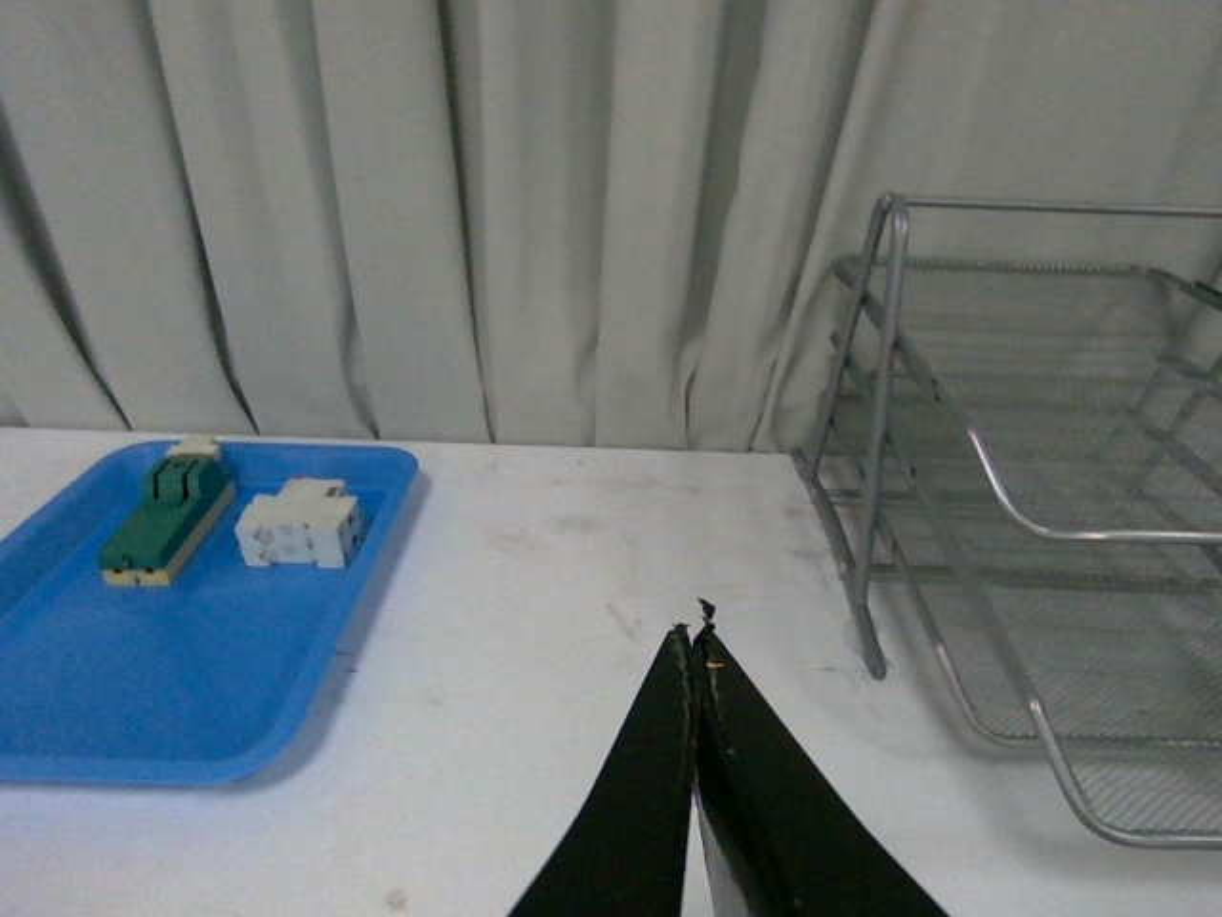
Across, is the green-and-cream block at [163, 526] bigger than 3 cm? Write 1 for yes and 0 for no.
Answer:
1
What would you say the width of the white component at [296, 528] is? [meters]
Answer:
approximately 0.085 m
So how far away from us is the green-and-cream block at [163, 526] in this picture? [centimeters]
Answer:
approximately 55.1 cm
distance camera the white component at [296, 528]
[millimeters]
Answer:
approximately 543 mm
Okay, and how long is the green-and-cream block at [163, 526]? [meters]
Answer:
approximately 0.126 m
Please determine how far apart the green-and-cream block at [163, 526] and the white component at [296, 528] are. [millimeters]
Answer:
approximately 102 mm
